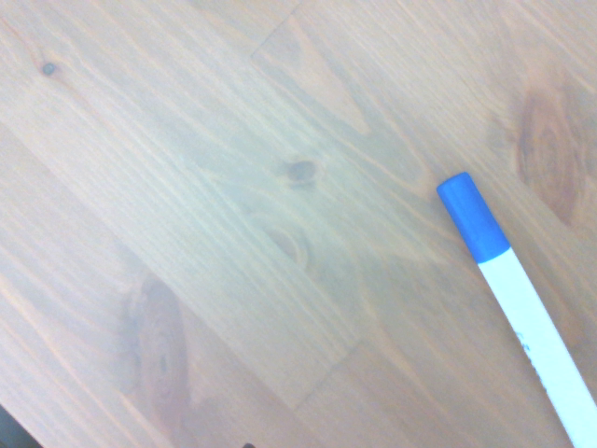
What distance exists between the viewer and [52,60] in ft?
0.793

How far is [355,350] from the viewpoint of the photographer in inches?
9.57

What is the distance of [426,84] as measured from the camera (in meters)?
0.239

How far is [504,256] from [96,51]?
0.618ft

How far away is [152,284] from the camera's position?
24.4cm

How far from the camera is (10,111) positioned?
243 mm

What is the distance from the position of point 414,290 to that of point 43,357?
0.162 m

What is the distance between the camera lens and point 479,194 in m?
0.230

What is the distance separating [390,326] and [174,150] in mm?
119

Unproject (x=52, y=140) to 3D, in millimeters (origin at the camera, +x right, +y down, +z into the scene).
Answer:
(-105, -34, 243)

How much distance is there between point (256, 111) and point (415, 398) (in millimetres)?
140

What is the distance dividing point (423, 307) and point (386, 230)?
3.7 cm

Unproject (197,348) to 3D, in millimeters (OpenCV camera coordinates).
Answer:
(-44, 56, 245)

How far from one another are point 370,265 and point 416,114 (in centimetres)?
6.7

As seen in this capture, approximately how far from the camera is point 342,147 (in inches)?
9.46

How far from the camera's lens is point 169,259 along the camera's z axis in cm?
24.3

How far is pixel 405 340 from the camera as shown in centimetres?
24.3

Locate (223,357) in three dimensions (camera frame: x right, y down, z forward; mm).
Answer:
(-33, 59, 244)
